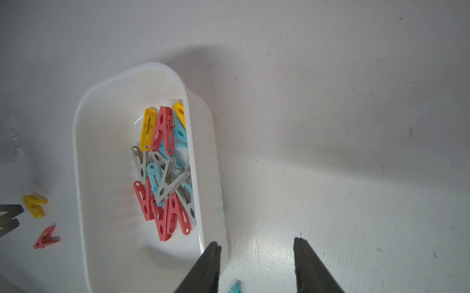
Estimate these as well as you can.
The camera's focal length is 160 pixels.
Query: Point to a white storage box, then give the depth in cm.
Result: (109, 151), 21.9 cm
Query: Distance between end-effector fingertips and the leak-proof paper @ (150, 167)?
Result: I don't see the leak-proof paper anywhere in the frame.
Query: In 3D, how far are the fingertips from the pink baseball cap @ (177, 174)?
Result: I can't find the pink baseball cap in this picture.
